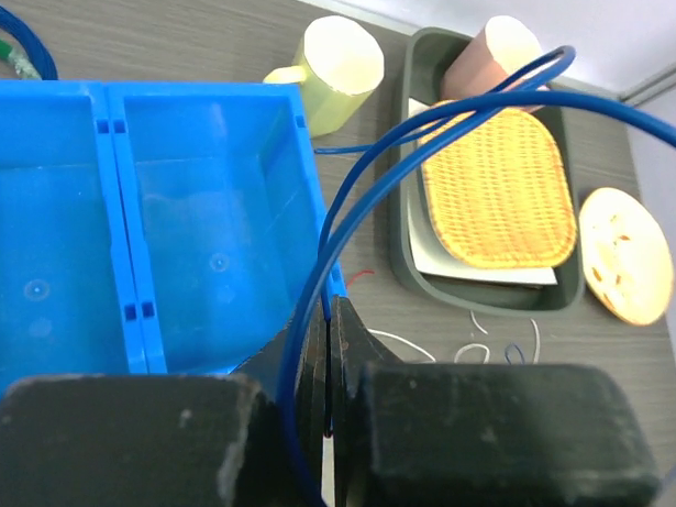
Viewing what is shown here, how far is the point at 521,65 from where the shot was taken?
505 mm

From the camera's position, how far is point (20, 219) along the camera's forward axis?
1.189 feet

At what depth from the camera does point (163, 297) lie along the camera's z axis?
1.285 ft

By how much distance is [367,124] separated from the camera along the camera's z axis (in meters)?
0.533

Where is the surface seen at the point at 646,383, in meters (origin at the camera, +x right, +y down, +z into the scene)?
(0.436, 0.183, 0.604)

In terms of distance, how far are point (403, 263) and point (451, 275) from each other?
74 millimetres

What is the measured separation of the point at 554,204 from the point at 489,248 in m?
0.119

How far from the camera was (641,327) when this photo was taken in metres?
0.630

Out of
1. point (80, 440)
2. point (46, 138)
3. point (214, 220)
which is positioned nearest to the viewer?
point (80, 440)

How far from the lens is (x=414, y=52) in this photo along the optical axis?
1.742ft

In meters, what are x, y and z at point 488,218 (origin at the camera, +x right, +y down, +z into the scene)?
(0.169, -0.040, 0.485)

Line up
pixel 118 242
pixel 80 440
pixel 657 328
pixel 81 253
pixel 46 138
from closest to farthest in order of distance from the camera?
pixel 80 440 → pixel 118 242 → pixel 46 138 → pixel 81 253 → pixel 657 328

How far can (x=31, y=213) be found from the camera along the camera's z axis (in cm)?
36.7

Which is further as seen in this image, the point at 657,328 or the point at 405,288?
the point at 657,328

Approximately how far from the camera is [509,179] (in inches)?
20.20

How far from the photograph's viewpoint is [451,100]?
0.549 metres

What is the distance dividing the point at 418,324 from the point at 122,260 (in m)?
0.319

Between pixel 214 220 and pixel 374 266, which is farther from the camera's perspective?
pixel 374 266

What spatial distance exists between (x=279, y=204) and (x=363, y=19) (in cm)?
32.7

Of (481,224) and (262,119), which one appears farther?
(481,224)

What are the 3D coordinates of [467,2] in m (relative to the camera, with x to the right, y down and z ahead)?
(0.179, -0.347, 0.591)

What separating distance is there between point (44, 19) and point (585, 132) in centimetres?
74.6

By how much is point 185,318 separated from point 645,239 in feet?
2.201
